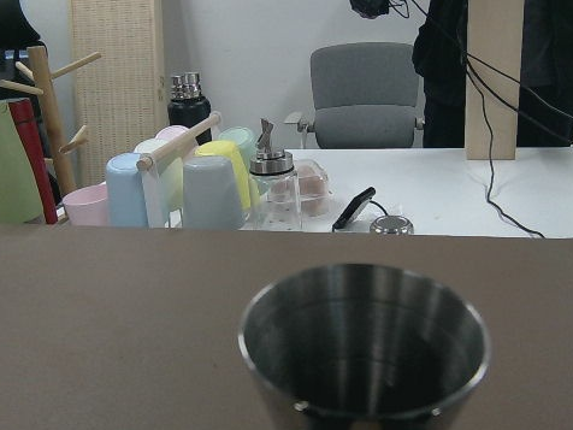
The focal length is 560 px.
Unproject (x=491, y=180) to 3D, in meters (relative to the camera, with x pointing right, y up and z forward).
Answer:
(0.369, 0.063, 0.991)

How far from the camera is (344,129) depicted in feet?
7.270

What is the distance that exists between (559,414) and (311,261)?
0.843 ft

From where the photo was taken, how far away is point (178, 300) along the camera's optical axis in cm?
48.3

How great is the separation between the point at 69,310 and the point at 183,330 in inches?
4.47

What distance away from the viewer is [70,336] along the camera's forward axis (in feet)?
1.463

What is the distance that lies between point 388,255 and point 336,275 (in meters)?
0.350

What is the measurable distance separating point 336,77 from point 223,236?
1.723 m

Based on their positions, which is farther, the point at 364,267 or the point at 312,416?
the point at 364,267

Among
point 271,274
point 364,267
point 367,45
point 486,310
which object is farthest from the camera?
point 367,45

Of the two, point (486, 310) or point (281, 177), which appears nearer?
point (486, 310)

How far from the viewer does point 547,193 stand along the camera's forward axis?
91.2 centimetres

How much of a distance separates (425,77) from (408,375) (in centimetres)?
137.0

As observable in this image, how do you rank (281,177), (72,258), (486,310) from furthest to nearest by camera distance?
(281,177)
(72,258)
(486,310)

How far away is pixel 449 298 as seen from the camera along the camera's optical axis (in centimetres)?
17.1

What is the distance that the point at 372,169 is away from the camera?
3.627 ft

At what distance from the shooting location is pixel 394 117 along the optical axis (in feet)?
7.112

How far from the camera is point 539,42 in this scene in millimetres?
1282

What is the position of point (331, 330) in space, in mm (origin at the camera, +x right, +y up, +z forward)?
(15, -39, 188)

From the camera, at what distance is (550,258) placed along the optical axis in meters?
0.494

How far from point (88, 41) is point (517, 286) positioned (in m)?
2.233

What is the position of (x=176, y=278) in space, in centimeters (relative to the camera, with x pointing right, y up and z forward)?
(-10.0, -5.8, 51.8)

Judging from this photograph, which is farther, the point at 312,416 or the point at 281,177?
the point at 281,177
